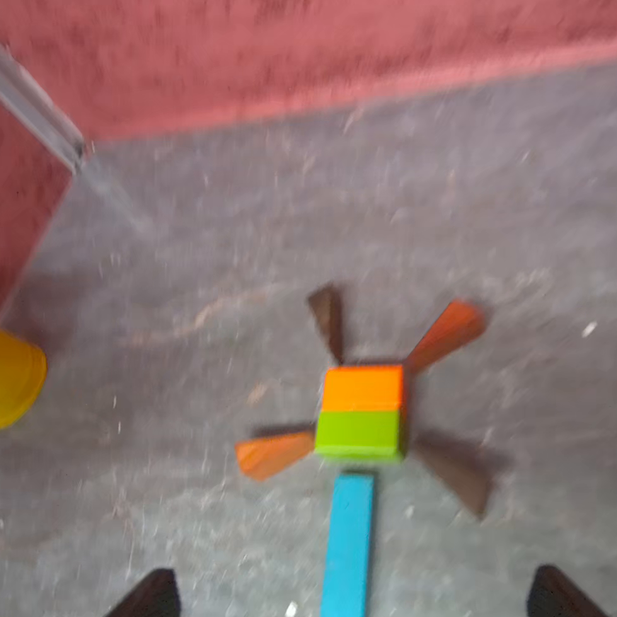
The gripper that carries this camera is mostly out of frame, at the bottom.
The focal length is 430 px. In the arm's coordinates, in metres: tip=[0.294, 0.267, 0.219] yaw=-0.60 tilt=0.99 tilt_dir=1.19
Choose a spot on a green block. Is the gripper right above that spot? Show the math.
Green block: pixel (356, 435)
Going straight down, the gripper lands at: (453, 598)
Gap right in the picture ≈ -0.054 m
Gap up in the picture ≈ 0.096 m
Picture right, in the arm's axes = (cos(yaw), sin(yaw)) = (cos(-0.60), sin(-0.60)) = (0.825, -0.565)
Picture up, in the arm's axes = (-sin(yaw), cos(yaw)) = (0.565, 0.825)
Move = gap right × picture right + gap up × picture up = -0.054 × (0.825, -0.565) + 0.096 × (0.565, 0.825) = (0.010, 0.110) m
Target = tip + move = (0.294, 0.267) + (0.010, 0.110) = (0.304, 0.377) m
Distance to move = √(0.010² + 0.110²) = 0.110 m
Lined up (within 0.02 m)? 0.110 ≥ 0.02, so no
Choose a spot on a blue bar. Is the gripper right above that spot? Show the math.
Blue bar: pixel (348, 561)
Going straight down, the gripper lands at: (453, 598)
Gap right in the picture ≈ -0.065 m
Gap up in the picture ≈ 0.021 m
Picture right, in the arm's axes = (cos(yaw), sin(yaw)) = (cos(-0.60), sin(-0.60)) = (0.825, -0.565)
Picture up, in the arm's axes = (-sin(yaw), cos(yaw)) = (0.565, 0.825)
Move = gap right × picture right + gap up × picture up = -0.065 × (0.825, -0.565) + 0.021 × (0.565, 0.825) = (-0.042, 0.054) m
Target = tip + move = (0.294, 0.267) + (-0.042, 0.054) = (0.252, 0.321) m
Distance to move = √((-0.042)² + 0.054²) = 0.068 m
Lined up (within 0.02 m)? 0.068 ≥ 0.02, so no
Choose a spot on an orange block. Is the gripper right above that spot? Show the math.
Orange block: pixel (360, 387)
Going straight down, the gripper lands at: (453, 598)
Gap right in the picture ≈ -0.050 m
Gap up in the picture ≈ 0.129 m
Picture right, in the arm's axes = (cos(yaw), sin(yaw)) = (cos(-0.60), sin(-0.60)) = (0.825, -0.565)
Picture up, in the arm's axes = (-sin(yaw), cos(yaw)) = (0.565, 0.825)
Move = gap right × picture right + gap up × picture up = -0.050 × (0.825, -0.565) + 0.129 × (0.565, 0.825) = (0.032, 0.135) m
Target = tip + move = (0.294, 0.267) + (0.032, 0.135) = (0.326, 0.402) m
Distance to move = √(0.032² + 0.135²) = 0.139 m
Lined up (within 0.02 m)? 0.139 ≥ 0.02, so no
